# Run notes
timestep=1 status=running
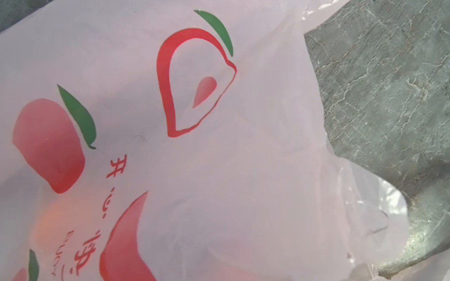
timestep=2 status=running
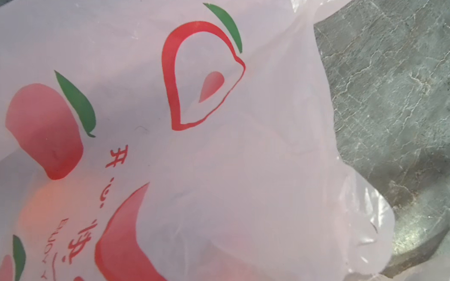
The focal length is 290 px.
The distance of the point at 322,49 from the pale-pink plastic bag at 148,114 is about 15.2 centimeters.
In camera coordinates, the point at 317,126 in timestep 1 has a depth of 23.1 centimeters.
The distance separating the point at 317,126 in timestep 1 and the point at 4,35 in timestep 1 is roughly 25.6 centimeters.
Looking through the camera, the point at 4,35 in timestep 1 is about 27.7 centimeters away.
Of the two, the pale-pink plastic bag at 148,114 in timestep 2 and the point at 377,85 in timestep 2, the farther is the pale-pink plastic bag at 148,114 in timestep 2.
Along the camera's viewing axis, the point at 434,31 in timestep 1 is 21.6 centimeters out.
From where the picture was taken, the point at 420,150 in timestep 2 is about 21.4 centimeters away.
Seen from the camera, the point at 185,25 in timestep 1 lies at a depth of 25.4 centimeters.
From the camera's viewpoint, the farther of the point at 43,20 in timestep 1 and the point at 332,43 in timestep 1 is the point at 43,20 in timestep 1.
